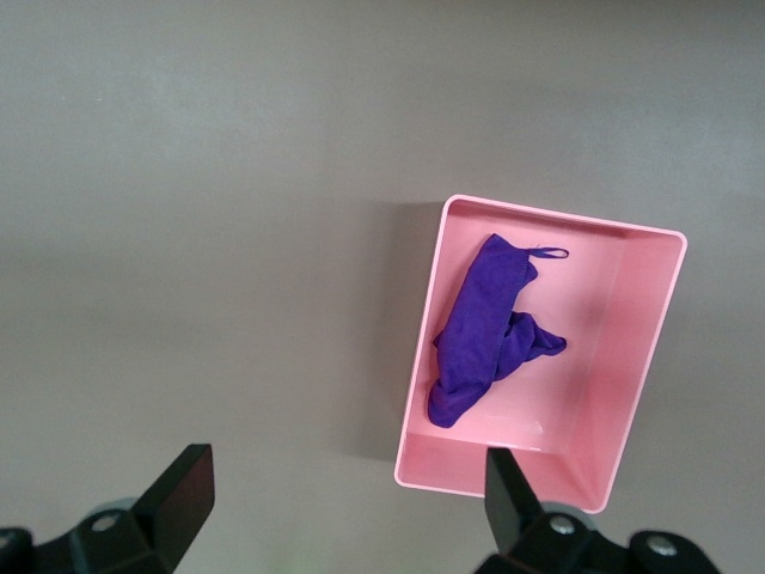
<question>left/right distance from the fingertips to the cloth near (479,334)</question>
<answer>right: 12.3 cm</answer>
<question>Guess how far the cloth is from the lens.</question>
<answer>53.3 cm</answer>
